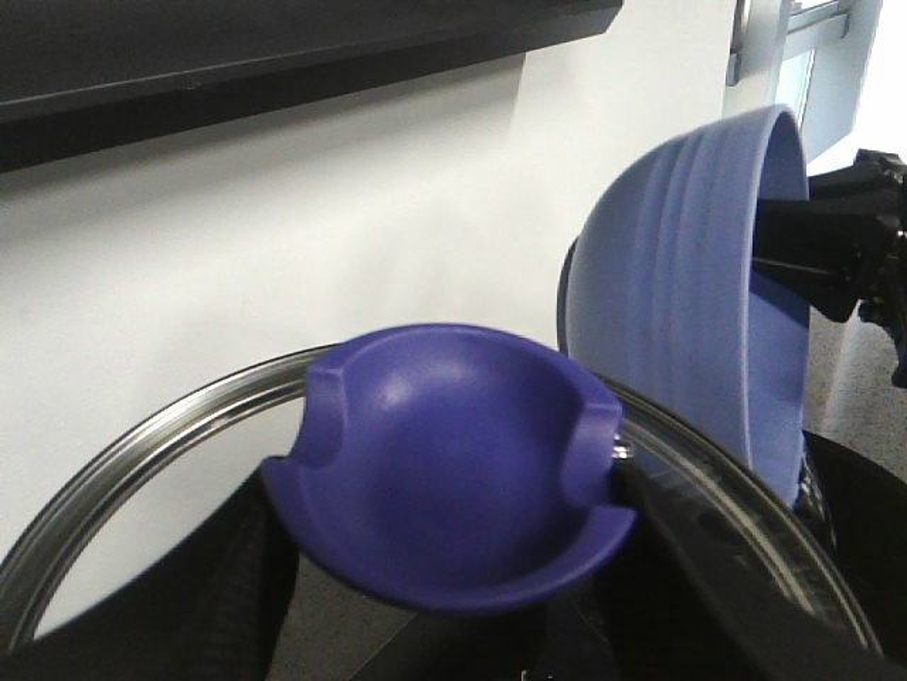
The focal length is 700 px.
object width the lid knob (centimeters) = 5.5
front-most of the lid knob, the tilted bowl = lid knob
